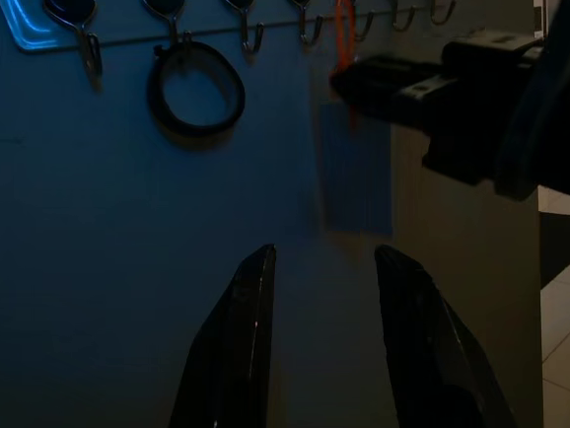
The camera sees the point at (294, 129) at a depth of 9.4 in.
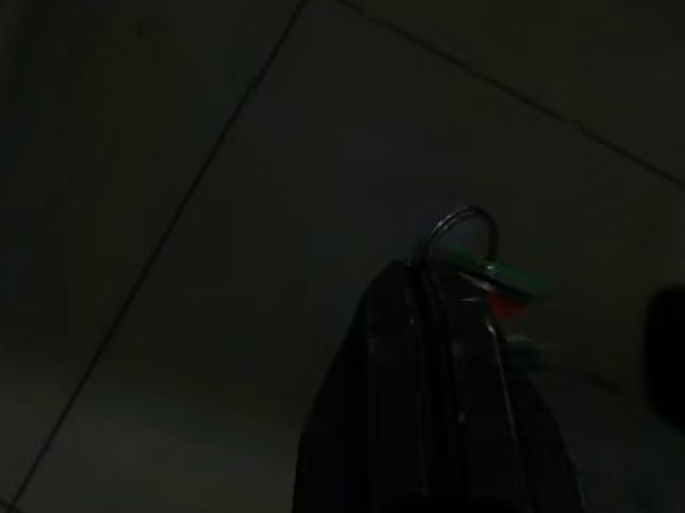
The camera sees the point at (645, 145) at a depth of 26.8 in.
